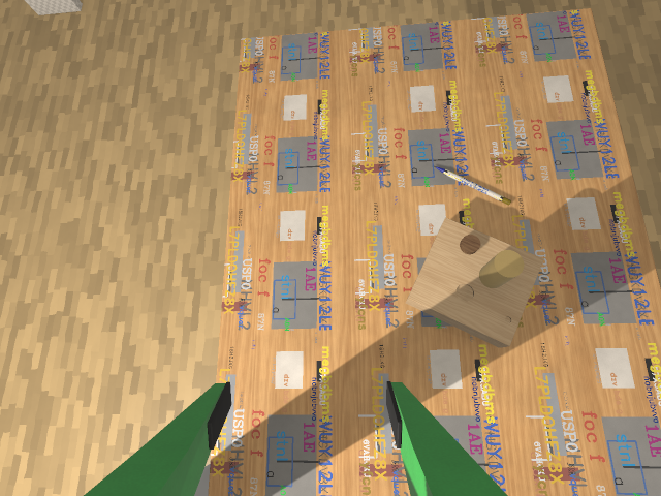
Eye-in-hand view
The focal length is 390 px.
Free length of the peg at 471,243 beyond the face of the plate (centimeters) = 1
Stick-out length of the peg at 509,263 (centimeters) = 7
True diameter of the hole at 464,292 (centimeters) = 2
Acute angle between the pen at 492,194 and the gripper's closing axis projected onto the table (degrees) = 32
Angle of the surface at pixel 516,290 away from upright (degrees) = 90
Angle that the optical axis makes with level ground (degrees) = 72
